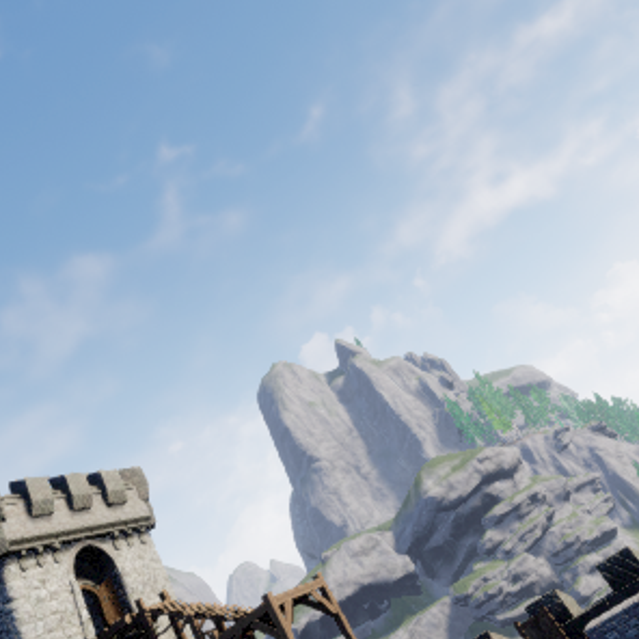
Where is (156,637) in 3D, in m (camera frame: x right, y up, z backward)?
(-7.69, -13.51, -32.07)

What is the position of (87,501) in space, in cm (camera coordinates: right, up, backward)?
(-1241, -897, -3585)

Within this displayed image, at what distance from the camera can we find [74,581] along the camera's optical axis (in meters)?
33.2

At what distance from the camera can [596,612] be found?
2695 centimetres

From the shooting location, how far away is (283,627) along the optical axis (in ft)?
88.4

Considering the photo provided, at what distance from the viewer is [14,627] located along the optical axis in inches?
1184

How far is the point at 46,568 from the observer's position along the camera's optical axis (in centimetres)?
3252

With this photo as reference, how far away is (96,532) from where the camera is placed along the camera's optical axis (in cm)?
3575

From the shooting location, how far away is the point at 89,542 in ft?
116

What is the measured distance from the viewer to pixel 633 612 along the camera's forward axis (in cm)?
2281

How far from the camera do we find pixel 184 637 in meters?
33.4

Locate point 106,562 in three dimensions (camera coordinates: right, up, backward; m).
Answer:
(-11.36, -11.91, -36.18)
